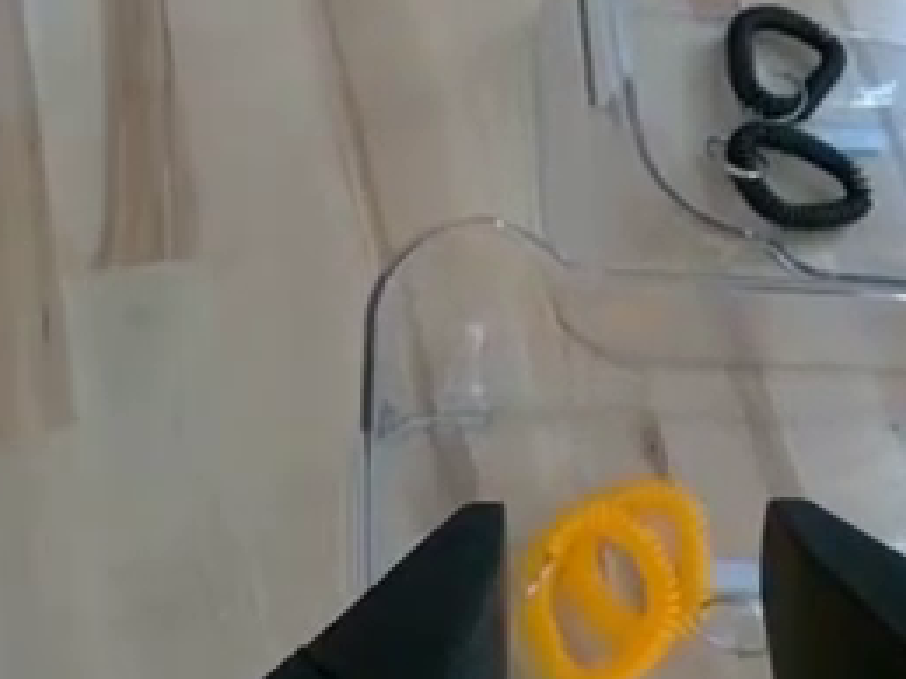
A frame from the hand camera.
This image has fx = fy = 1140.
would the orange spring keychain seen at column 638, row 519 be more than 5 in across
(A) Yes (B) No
(B)
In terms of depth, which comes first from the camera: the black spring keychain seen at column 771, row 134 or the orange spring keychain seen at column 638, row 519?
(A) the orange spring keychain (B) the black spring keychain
(A)
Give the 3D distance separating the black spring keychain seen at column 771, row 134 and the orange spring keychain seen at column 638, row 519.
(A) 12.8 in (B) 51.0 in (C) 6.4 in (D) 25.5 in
(C)
